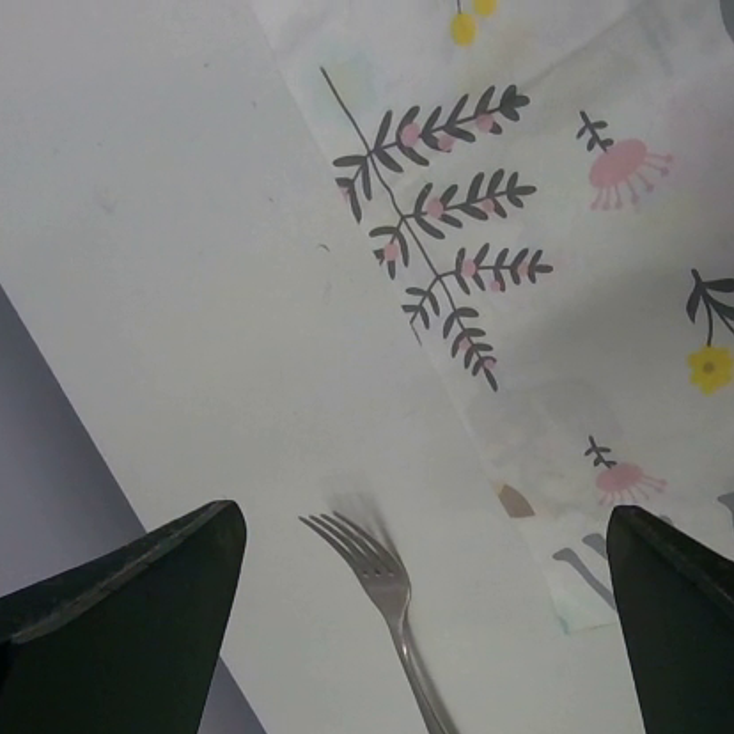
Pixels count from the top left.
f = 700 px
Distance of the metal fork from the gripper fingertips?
Roughly 163 mm
